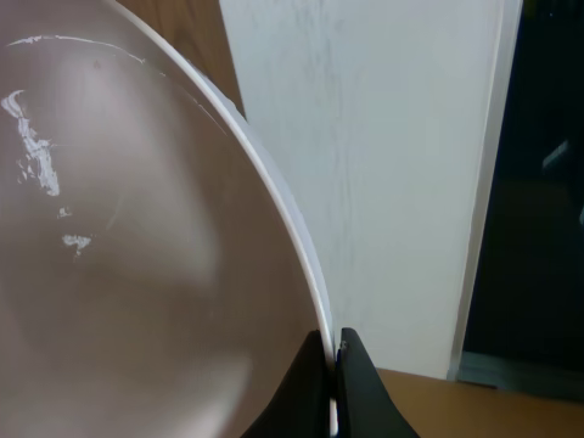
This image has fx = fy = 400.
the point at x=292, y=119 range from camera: 588 millimeters
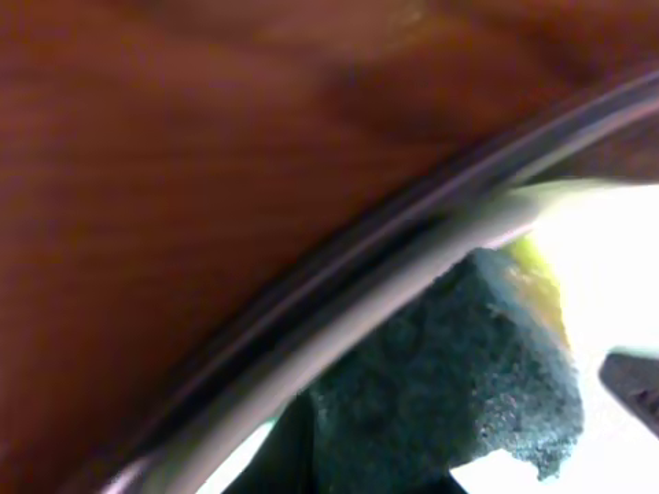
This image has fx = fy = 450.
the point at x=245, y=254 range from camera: 65 millimeters
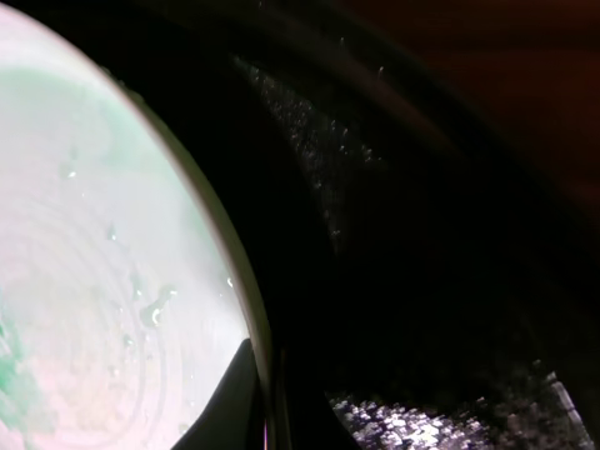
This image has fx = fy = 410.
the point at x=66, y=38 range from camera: 107 millimeters
